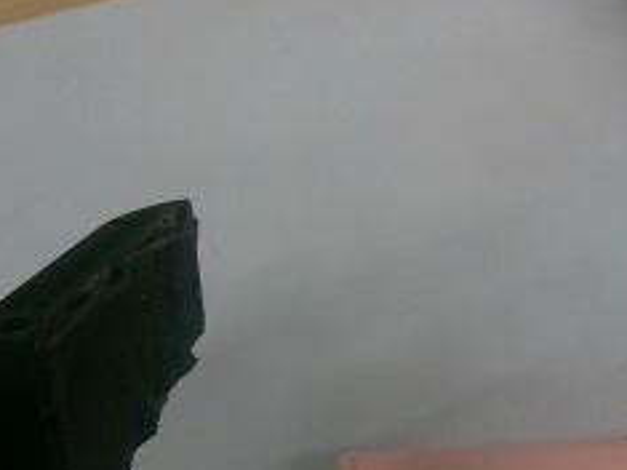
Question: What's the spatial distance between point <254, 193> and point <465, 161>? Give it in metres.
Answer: 0.077 m

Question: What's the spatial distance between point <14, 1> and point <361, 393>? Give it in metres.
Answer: 0.273 m

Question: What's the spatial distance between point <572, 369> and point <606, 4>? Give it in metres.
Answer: 0.178 m

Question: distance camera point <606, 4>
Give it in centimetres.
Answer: 24.6 cm

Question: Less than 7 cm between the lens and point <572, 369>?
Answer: no

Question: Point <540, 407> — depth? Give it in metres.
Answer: 0.161 m

